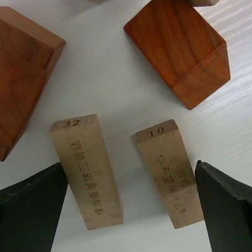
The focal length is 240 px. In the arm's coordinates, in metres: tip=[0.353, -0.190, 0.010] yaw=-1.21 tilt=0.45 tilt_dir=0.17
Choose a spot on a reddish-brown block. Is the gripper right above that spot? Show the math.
Reddish-brown block: pixel (179, 50)
Where the gripper would land: (129, 162)
Gap right in the image ≈ 0.022 m
Gap up in the image ≈ 0.070 m
Image right, in the arm's axes = (cos(yaw), sin(yaw)) = (cos(-1.21), sin(-1.21)) = (0.353, -0.936)
Image up, in the arm's axes = (-sin(yaw), cos(yaw)) = (0.936, 0.353)
Move = gap right · image right + gap up · image up = 0.022 · (0.353, -0.936) + 0.070 · (0.936, 0.353) = (0.073, 0.004) m
Target = tip + move = (0.353, -0.190) + (0.073, 0.004) = (0.426, -0.186) m
Length of the move = √(0.073² + 0.004²) = 0.073 m
Lined up (within 0.02 m)? 0.073 ≥ 0.02, so no
